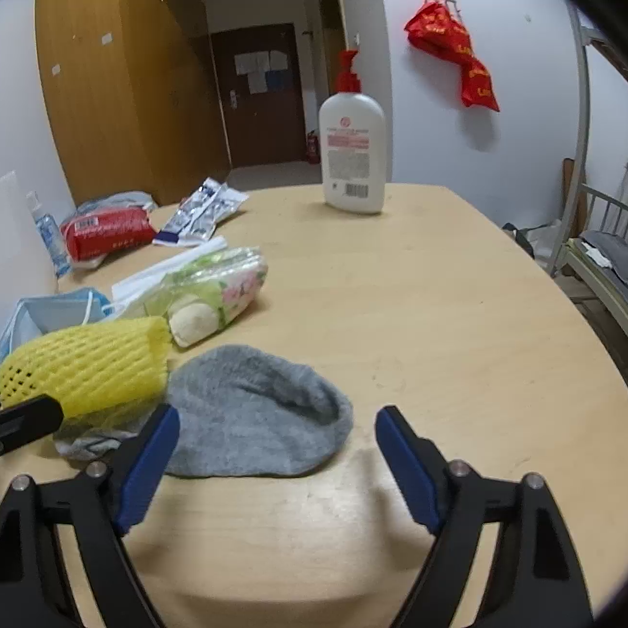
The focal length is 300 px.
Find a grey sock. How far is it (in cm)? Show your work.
Location: (256, 425)
Edges: (259, 349), (259, 477)
Apparent size = 477 − 349 = 128 px
True size ≈ 6.4 cm
Depth = focal length × true size ÷ apparent size = 300 × 6.4 ÷ 128 = 15.0 cm
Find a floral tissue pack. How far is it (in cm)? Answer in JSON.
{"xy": [218, 289], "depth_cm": 19.1}
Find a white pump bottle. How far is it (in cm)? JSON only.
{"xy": [352, 144], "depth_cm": 27.1}
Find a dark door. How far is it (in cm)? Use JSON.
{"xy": [261, 92], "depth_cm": 285.8}
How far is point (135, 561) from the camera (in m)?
0.098
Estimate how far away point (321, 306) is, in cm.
21.5
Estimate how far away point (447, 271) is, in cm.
23.3
